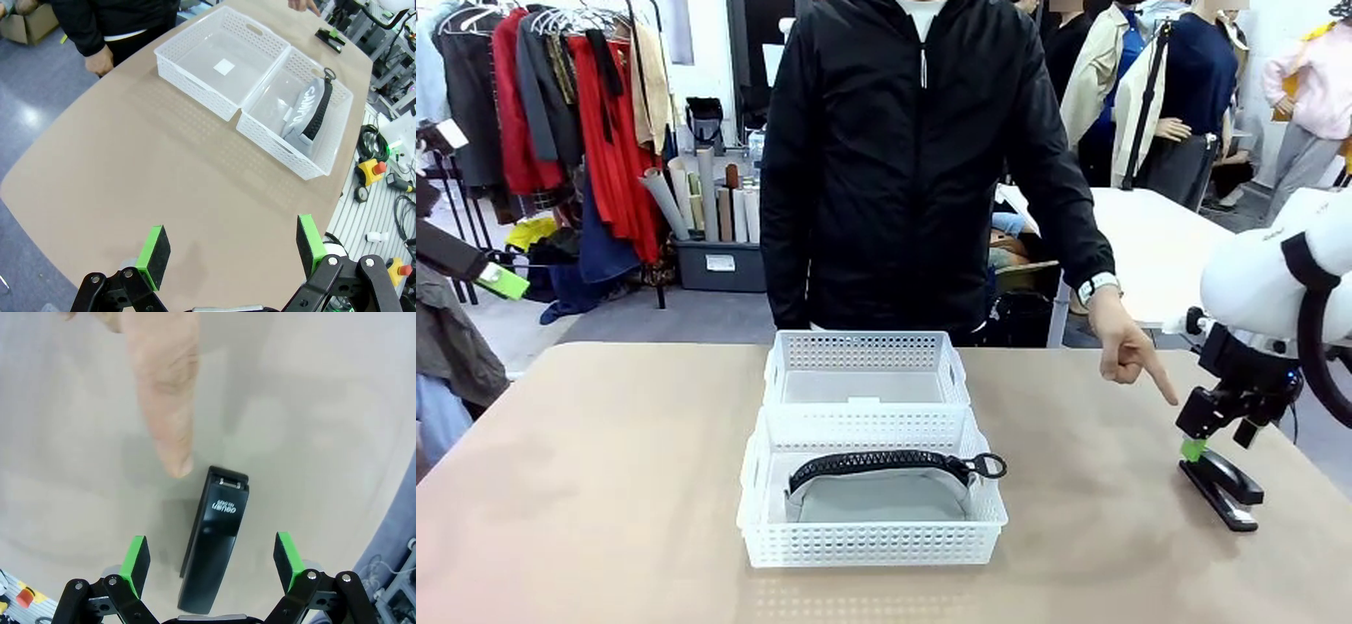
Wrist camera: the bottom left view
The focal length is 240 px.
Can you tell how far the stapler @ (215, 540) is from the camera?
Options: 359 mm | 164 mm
164 mm

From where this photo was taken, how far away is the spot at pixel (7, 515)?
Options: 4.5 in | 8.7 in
8.7 in

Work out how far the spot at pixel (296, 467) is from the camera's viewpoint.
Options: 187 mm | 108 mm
187 mm

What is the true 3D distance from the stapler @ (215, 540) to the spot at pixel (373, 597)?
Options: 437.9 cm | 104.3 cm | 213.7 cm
213.7 cm

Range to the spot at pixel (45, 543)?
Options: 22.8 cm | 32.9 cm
22.8 cm

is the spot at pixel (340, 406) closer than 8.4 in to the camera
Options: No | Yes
Yes

